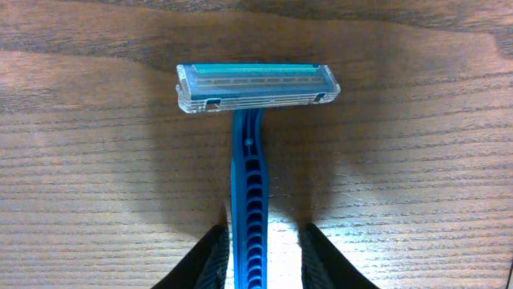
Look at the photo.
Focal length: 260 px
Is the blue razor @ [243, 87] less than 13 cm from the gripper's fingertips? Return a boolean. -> true
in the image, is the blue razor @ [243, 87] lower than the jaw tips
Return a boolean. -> false
